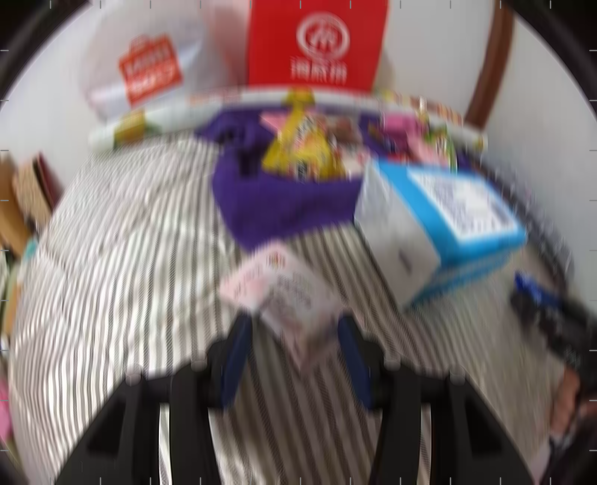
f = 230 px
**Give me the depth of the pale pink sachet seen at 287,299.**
4.9 in

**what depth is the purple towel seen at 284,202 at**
5.8 in

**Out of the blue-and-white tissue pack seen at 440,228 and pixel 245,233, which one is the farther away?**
pixel 245,233

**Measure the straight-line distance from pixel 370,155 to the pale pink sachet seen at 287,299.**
6.1 in

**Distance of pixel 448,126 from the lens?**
13.8 in

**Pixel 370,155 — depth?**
7.5 in

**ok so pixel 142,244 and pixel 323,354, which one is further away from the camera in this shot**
pixel 142,244

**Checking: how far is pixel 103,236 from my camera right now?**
6.0 in

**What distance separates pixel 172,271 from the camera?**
5.6 in

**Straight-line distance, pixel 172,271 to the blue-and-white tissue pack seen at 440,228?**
6.7 in

